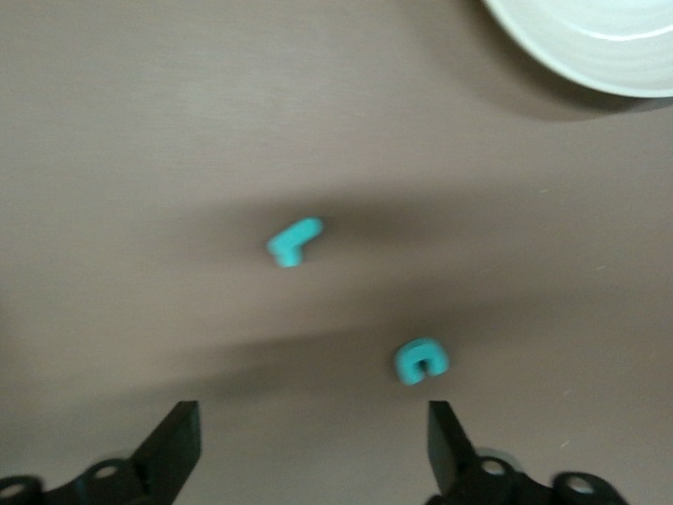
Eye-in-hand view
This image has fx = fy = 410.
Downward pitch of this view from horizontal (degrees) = 77 degrees
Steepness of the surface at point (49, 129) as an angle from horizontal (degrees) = 0 degrees
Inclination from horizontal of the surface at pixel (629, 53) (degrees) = 16 degrees
